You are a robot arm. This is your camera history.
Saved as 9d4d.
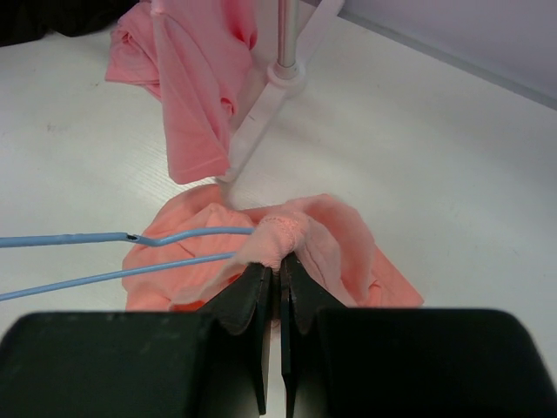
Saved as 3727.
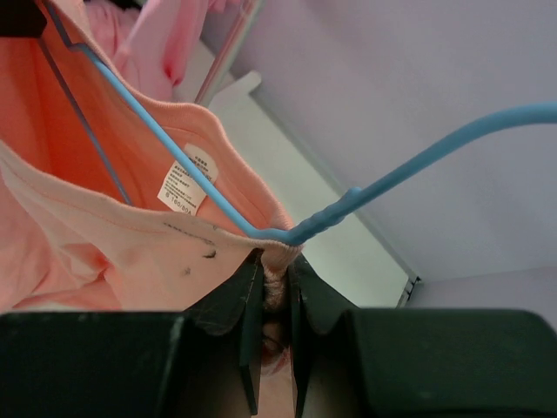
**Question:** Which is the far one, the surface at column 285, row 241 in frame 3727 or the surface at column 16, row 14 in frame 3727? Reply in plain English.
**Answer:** Farther: the surface at column 16, row 14 in frame 3727

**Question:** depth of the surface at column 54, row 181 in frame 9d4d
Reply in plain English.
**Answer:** The camera is 45.6 cm from the surface at column 54, row 181 in frame 9d4d.

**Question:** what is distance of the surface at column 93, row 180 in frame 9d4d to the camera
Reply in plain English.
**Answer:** Approximately 45.8 cm.

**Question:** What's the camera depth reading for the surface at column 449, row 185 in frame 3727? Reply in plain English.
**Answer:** Looks like 63.2 cm.

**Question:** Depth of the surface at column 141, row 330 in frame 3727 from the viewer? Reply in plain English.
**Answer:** It's about 3.3 cm away.

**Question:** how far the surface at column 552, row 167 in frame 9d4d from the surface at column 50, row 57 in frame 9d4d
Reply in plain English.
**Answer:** 75.9 cm

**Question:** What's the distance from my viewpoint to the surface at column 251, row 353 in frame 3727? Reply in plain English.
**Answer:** About 8.4 cm from the camera.

